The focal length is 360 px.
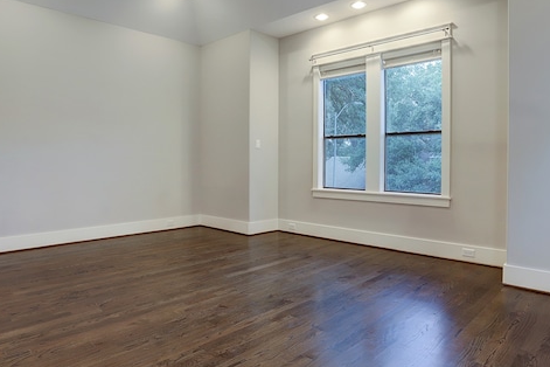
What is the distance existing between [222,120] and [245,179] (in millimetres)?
1061

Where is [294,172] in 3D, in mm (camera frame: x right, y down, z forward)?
(298, -174, 5588)

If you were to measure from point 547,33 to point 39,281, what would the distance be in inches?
192

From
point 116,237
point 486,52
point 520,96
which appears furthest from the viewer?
point 116,237

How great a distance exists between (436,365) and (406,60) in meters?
3.49

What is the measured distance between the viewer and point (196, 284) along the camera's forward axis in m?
3.23

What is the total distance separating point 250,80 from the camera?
5.28 meters

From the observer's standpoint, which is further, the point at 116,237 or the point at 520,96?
the point at 116,237

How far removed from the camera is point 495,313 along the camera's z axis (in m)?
2.67

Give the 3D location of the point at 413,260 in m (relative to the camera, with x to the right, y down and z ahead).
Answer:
(1.53, 0.84, 4.12)

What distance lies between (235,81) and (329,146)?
1749mm

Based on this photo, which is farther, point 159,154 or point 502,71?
point 159,154

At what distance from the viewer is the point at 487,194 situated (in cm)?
384

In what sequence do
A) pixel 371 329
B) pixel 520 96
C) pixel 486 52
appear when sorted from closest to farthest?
pixel 371 329 → pixel 520 96 → pixel 486 52

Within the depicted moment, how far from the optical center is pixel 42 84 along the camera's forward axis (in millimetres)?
4449

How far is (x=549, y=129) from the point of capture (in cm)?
303

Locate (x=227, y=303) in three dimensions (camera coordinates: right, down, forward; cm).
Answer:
(-37, 91, 281)

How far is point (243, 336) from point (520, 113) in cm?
290

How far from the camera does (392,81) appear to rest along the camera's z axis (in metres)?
4.57

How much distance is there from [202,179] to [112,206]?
4.94 feet

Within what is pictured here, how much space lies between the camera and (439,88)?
13.7 ft

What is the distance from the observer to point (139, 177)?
5435 mm

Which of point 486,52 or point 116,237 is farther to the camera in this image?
point 116,237
